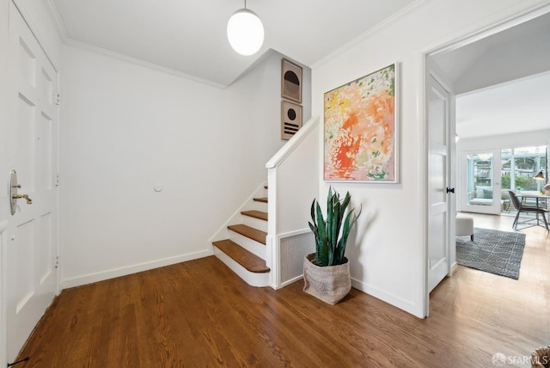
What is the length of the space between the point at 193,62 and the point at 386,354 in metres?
2.91

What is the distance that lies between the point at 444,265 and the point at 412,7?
229 centimetres

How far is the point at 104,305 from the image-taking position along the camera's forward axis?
1618 mm

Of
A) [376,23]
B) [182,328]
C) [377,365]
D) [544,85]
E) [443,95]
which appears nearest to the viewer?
[377,365]

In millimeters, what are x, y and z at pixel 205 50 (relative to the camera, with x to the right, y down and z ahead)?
(-679, -1312, 2018)

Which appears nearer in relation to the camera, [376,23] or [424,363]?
[424,363]

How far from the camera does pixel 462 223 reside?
3.18m

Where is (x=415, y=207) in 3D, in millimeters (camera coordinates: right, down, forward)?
(1022, 172, 1495)

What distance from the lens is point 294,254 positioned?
6.63 ft

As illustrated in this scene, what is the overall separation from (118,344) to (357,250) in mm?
1860

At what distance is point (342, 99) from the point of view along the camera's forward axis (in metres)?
1.88

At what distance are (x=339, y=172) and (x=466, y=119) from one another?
4.45 meters

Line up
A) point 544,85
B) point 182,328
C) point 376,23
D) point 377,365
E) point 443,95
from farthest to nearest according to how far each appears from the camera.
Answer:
point 544,85 → point 443,95 → point 376,23 → point 182,328 → point 377,365

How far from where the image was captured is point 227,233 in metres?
2.79

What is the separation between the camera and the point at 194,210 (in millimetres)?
2547

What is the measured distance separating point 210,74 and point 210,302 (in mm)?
2400

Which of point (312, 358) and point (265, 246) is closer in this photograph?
point (312, 358)

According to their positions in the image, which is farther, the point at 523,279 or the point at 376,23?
the point at 523,279

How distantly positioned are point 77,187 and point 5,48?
1271 millimetres

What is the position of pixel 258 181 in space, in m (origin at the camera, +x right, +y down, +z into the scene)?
(-0.25, -0.03, 3.11)

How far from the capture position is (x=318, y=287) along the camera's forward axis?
1.71 metres

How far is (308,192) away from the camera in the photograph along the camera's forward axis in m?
2.13

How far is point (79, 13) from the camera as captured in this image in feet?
5.08
